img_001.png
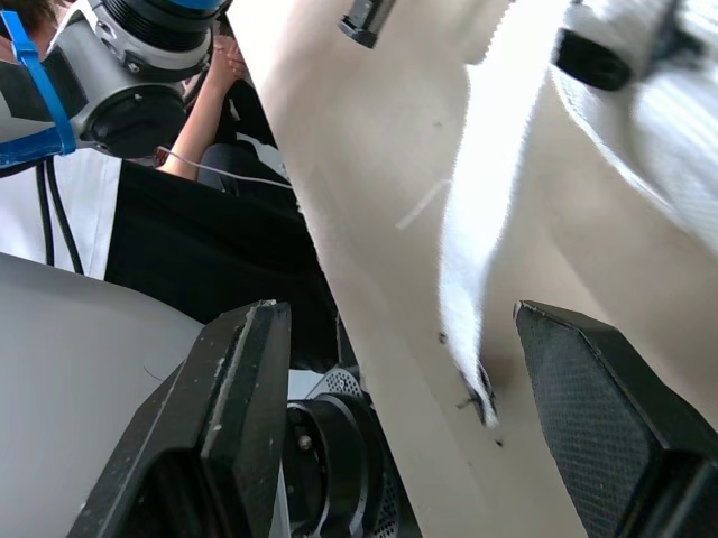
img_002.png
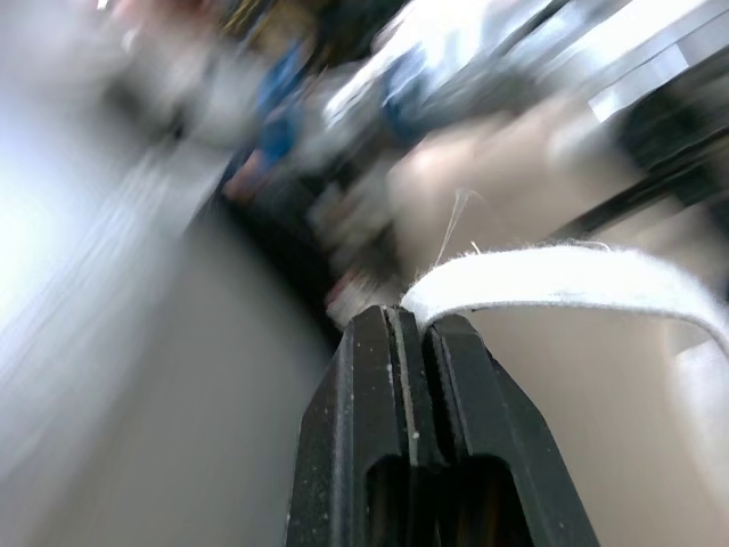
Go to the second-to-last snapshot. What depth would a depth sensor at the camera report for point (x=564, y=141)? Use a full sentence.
Point (x=564, y=141) is at a depth of 12.0 cm.

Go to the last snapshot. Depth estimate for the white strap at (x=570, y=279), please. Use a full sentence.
Looking through the camera, the white strap at (x=570, y=279) is about 7.9 cm away.

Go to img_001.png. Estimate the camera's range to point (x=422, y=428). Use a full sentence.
The range from the camera to point (x=422, y=428) is 13.9 cm.

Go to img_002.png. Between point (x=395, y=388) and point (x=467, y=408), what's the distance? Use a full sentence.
The real-world distance between point (x=395, y=388) and point (x=467, y=408) is approximately 1.0 cm.

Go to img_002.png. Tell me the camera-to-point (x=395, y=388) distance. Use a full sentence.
In camera coordinates, point (x=395, y=388) has a depth of 6.4 cm.

